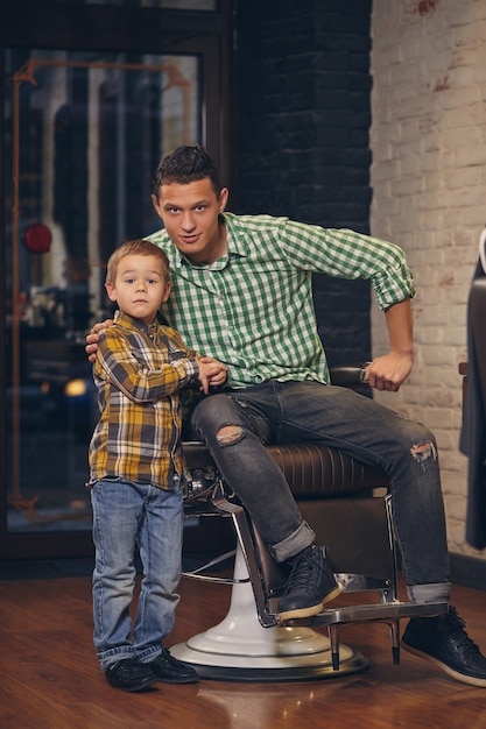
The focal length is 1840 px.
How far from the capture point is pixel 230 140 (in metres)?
7.19

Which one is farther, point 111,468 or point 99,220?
point 99,220

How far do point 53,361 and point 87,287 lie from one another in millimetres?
324

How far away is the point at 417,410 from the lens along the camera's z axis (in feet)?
22.4

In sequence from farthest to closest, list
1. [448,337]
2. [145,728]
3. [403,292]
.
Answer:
[448,337], [403,292], [145,728]

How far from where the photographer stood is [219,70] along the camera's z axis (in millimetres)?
7184

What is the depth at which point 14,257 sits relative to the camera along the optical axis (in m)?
7.03

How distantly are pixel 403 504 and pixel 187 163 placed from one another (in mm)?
1047

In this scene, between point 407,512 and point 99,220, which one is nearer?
point 407,512

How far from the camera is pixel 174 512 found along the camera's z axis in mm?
4622

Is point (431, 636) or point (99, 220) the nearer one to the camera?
point (431, 636)

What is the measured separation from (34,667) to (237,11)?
3.24 metres

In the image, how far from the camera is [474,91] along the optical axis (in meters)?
6.42

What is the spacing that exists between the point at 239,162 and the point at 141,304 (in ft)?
8.99

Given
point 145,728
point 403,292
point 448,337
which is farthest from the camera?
point 448,337

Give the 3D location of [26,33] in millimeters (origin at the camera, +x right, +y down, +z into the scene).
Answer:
(-810, -1239, 6875)

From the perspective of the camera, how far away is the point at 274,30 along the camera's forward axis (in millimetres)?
7067

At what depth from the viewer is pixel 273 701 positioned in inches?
173

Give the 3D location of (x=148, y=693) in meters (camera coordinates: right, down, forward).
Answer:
(-0.23, 0.81, 4.50)

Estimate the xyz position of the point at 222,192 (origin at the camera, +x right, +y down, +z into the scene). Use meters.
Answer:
(-0.06, -0.46, 4.91)

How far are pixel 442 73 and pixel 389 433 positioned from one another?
7.71 ft

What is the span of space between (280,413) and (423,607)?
2.10 feet

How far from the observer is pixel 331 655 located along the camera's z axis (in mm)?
4665
